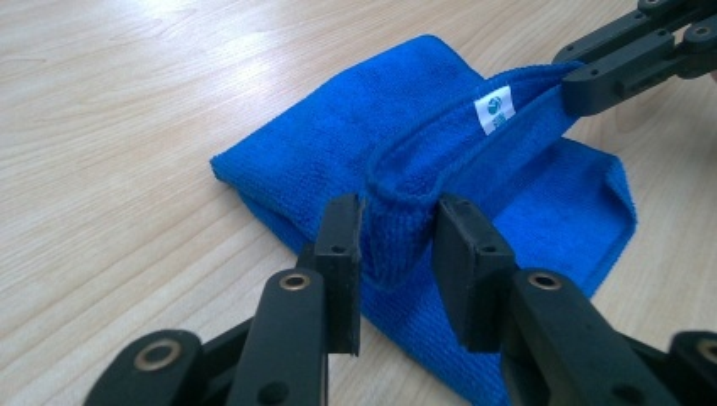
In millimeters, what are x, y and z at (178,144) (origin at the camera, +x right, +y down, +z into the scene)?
(-92, -30, 187)

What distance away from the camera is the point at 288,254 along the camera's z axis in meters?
0.157

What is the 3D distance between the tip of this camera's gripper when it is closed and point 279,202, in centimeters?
5.6

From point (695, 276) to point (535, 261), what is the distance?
0.086 m

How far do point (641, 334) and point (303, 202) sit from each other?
0.495 feet

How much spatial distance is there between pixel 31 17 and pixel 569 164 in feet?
1.113

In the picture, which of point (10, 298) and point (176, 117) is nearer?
point (10, 298)

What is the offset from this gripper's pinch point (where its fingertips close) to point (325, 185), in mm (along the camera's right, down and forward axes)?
(-24, -15, 40)

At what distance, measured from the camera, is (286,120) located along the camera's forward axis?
0.171 meters

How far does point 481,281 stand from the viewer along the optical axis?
7.4 centimetres

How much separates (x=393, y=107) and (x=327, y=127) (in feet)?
0.124

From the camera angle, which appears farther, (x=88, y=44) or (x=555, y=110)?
(x=88, y=44)

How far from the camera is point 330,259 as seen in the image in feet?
0.244

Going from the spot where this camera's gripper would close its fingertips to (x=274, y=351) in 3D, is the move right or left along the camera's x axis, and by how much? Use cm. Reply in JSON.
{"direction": "left", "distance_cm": 2.2}

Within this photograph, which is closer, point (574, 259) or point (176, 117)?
point (574, 259)

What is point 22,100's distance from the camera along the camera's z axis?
0.195 metres

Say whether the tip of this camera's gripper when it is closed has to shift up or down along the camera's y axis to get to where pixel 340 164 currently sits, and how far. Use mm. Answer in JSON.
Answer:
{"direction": "up", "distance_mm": 24}

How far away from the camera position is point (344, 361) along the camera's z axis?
0.134 metres

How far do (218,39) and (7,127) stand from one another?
125 mm

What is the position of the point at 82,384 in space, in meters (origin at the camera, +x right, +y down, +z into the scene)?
(-0.093, 0.061, 0.122)

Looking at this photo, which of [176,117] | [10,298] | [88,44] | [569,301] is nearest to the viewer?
[569,301]

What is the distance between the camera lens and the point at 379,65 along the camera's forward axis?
0.197m

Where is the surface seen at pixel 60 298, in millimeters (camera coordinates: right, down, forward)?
(-113, 36, 137)

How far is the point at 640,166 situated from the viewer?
212mm

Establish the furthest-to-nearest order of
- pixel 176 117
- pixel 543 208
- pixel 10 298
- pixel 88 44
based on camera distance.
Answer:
pixel 88 44 > pixel 176 117 > pixel 543 208 > pixel 10 298

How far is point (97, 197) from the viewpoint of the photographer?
16.4 cm

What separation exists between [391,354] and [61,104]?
0.697ft
